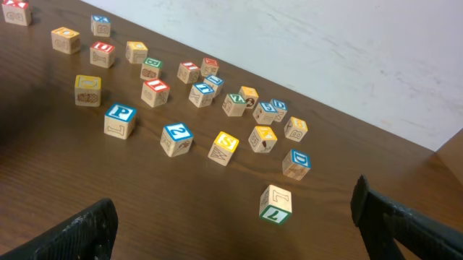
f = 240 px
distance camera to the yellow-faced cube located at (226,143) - 13 in
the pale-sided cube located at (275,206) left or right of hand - Right
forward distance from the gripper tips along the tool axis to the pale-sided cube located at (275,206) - 5 in
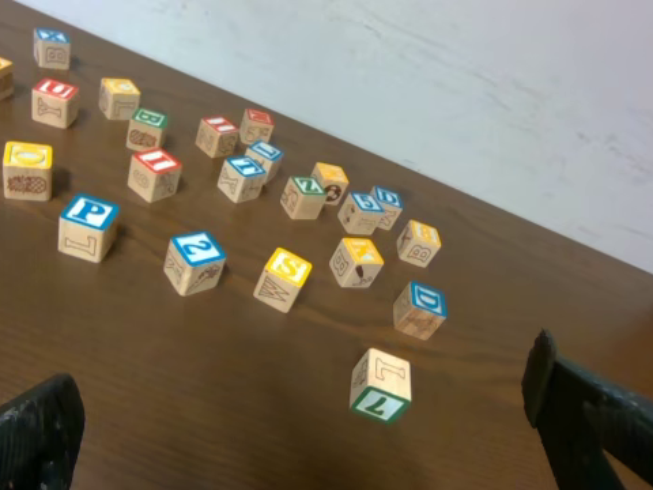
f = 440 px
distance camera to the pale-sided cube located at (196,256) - 12 in
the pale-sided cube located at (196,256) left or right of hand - Left
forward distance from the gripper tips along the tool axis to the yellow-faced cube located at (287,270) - 8 in
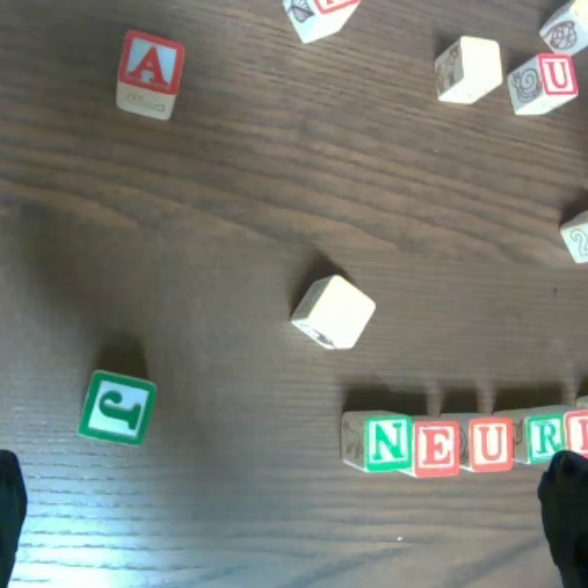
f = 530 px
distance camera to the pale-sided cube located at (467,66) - 13 in
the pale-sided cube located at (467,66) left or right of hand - Right
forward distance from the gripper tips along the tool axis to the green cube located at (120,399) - 5 in
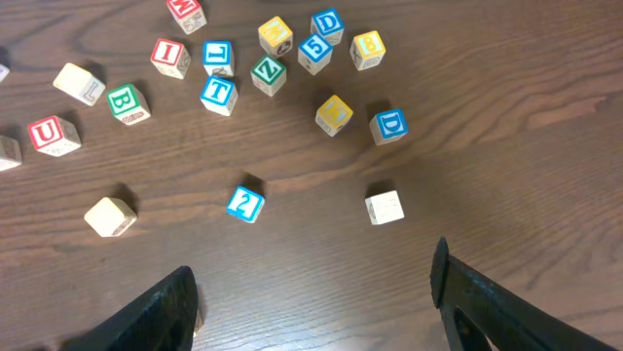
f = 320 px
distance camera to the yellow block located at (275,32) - 14 in
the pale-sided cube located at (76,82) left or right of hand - Left
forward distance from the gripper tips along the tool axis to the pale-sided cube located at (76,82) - 11 in
